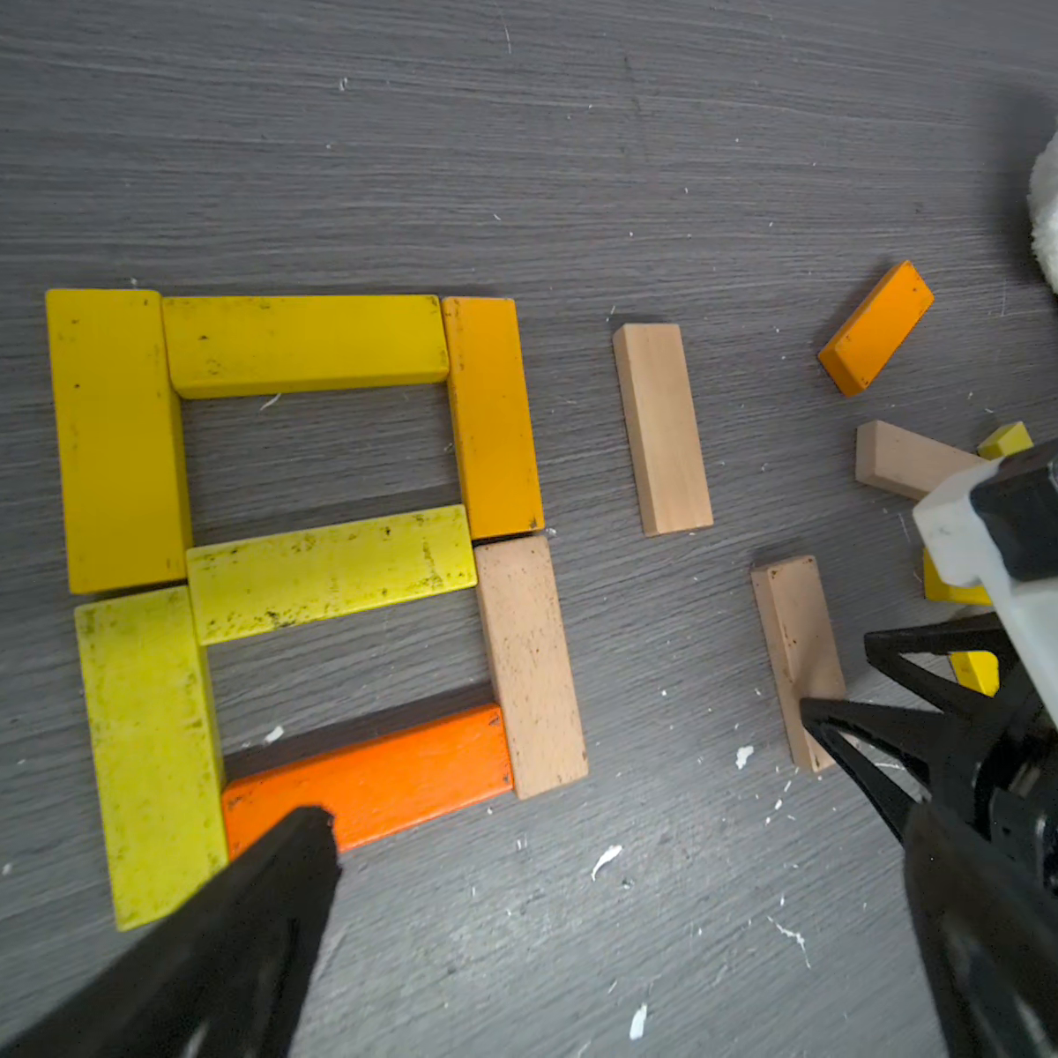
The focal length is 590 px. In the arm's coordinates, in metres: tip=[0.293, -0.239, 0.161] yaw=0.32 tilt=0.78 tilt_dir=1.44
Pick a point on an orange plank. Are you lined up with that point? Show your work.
Orange plank: pixel (386, 784)
Where the gripper would land if lowered straight down: (458, 737)
Gap right in the image ≈ -0.023 m
Gap up in the image ≈ -0.013 m
Image right, in the arm's axes = (cos(yaw), sin(yaw)) = (cos(0.32), sin(0.32)) = (0.949, 0.315)
Image up, in the arm's axes = (-sin(yaw), cos(yaw)) = (-0.315, 0.949)
Move = gap right × image right + gap up × image up = -0.023 × (0.949, 0.315) + (-0.013) × (-0.315, 0.949) = (-0.018, -0.020) m
Goal = tip + move = (0.293, -0.239) + (-0.018, -0.020) = (0.275, -0.259) m
Length of the move = √((-0.018)² + (-0.020)²) = 0.027 m
Lined up (within 0.02 m)? 0.027 ≥ 0.02, so no
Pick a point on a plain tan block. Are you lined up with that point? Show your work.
Plain tan block: pixel (668, 460)
Where the gripper would land if lowered straight down: (458, 737)
Gap right in the image ≈ 0.087 m
Gap up in the image ≈ 0.106 m
Image right, in the arm's axes = (cos(yaw), sin(yaw)) = (cos(0.32), sin(0.32)) = (0.949, 0.315)
Image up, in the arm's axes = (-sin(yaw), cos(yaw)) = (-0.315, 0.949)
Move = gap right × image right + gap up × image up = 0.087 × (0.949, 0.315) + 0.106 × (-0.315, 0.949) = (0.049, 0.128) m
Goal = tip + move = (0.293, -0.239) + (0.049, 0.128) = (0.342, -0.111) m
Length of the move = √(0.049² + 0.128²) = 0.137 m
Lined up (within 0.02 m)? 0.137 ≥ 0.02, so no
